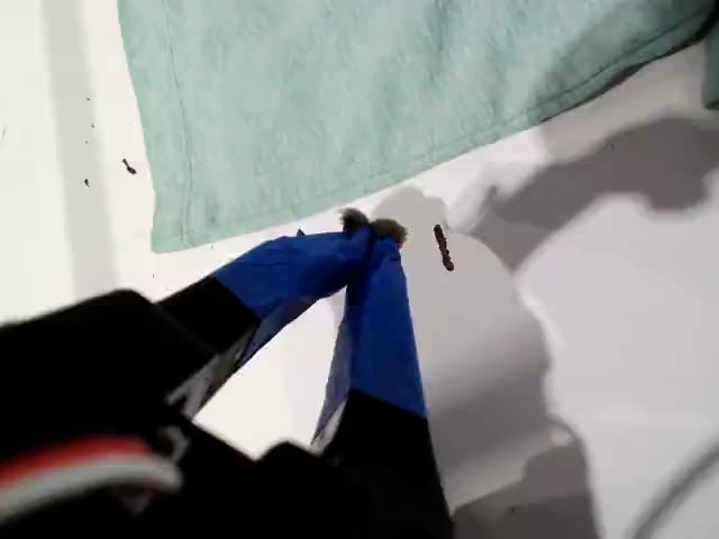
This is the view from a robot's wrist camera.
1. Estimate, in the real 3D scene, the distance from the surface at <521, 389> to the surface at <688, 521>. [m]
0.060
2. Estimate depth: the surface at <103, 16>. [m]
0.253
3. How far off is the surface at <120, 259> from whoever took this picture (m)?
0.272
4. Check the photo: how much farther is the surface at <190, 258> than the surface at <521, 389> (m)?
0.065
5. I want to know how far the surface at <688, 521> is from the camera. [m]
0.168
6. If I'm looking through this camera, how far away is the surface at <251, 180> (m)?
0.229
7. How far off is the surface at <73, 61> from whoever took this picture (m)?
0.266
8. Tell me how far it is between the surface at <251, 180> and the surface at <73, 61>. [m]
0.117
